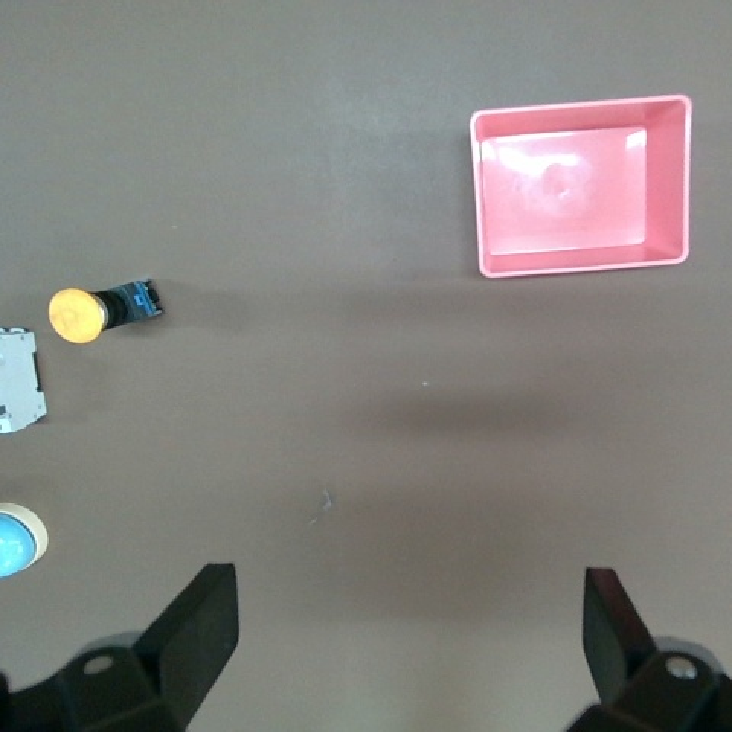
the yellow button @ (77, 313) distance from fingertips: 37 centimetres.
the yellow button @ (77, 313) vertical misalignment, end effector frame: Up: 7 centimetres.
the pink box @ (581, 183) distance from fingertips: 38 centimetres.
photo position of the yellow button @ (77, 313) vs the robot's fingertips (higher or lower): Higher.
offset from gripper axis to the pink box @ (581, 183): Right: 11 centimetres / up: 17 centimetres.
